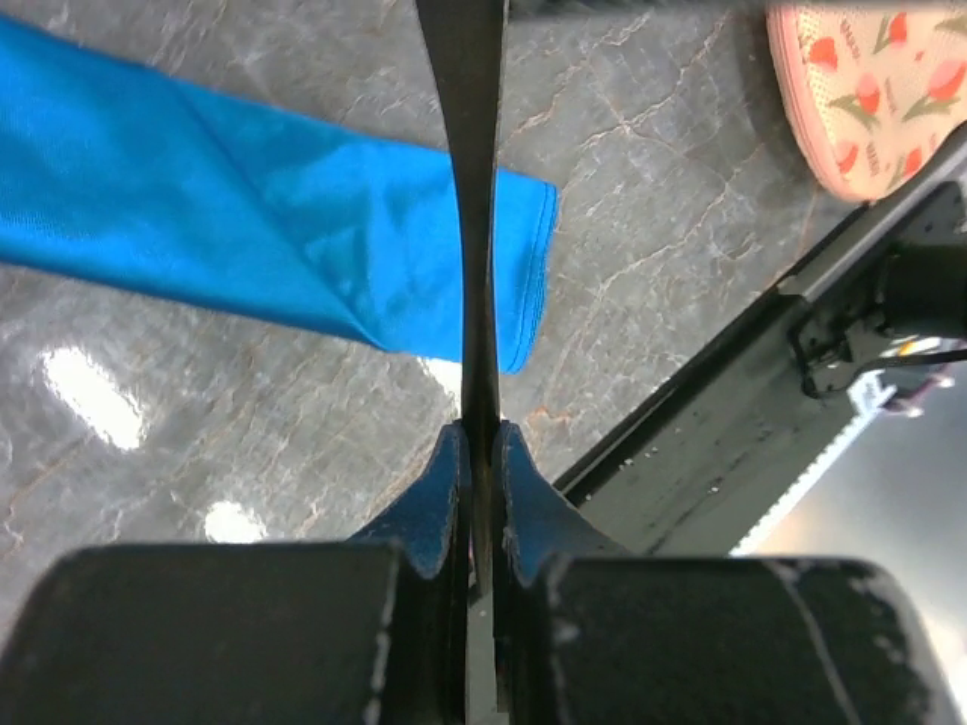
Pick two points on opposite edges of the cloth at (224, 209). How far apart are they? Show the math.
True size: about 7.9 cm
Edges: (202, 306), (250, 103)
Size in pixels = sqrt((250 - 202)^2 + (306 - 103)^2) = 209 px
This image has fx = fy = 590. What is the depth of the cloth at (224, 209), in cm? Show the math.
Distance from the camera = focal length * true size / size in pixels = 590 * 7.9 / 209 = 22.3 cm
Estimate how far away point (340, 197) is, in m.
0.239
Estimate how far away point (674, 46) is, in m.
0.318
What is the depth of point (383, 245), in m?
0.249
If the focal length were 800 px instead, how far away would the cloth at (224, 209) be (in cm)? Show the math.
Distance from the camera = focal length * true size / size in pixels = 800 * 7.9 / 209 = 30.2 cm
